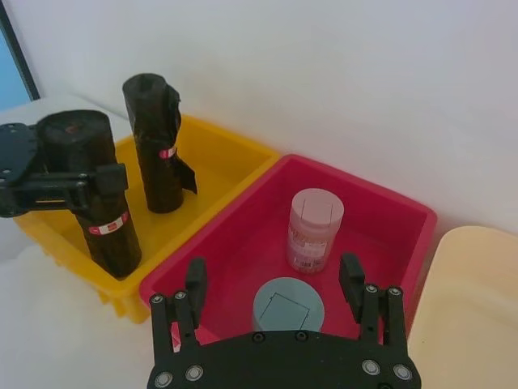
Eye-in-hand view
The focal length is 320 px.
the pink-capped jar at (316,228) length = 0.089 metres
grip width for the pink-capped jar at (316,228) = 0.046 metres
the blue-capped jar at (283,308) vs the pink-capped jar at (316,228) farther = the pink-capped jar
